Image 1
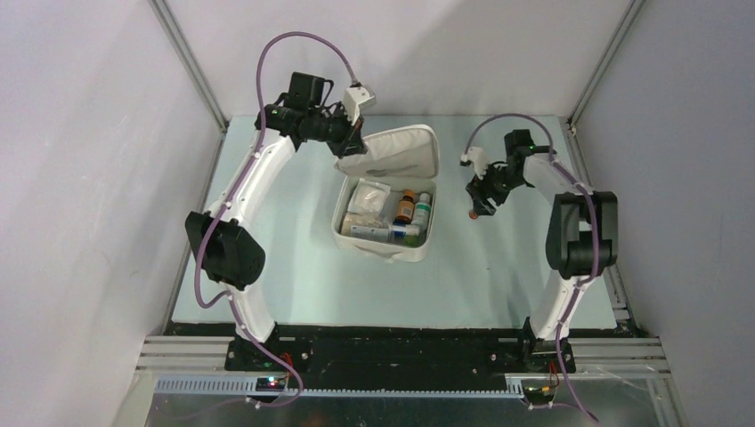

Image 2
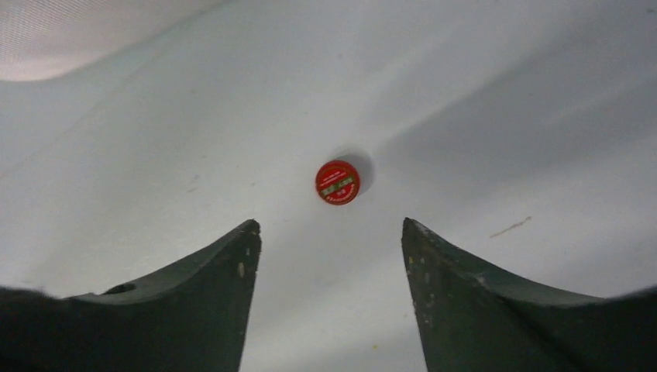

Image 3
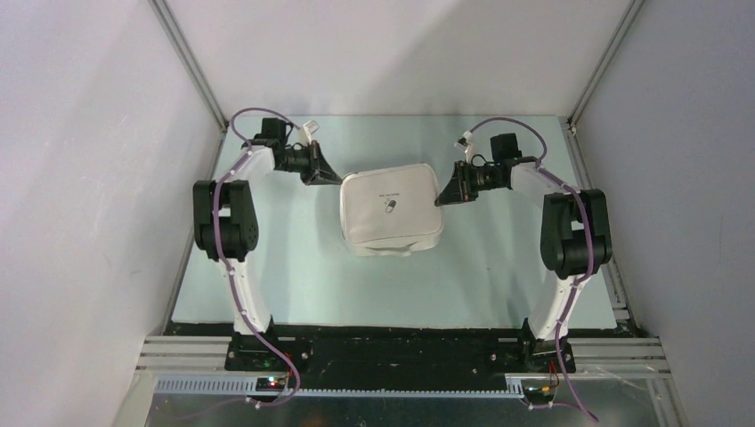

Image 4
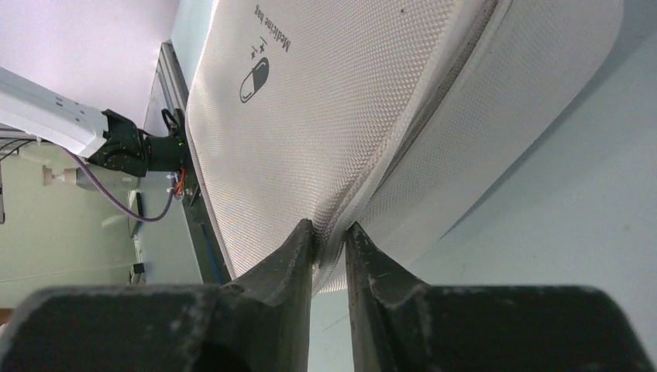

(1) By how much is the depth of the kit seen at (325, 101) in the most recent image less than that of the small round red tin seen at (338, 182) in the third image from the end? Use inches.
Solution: 1.4 inches
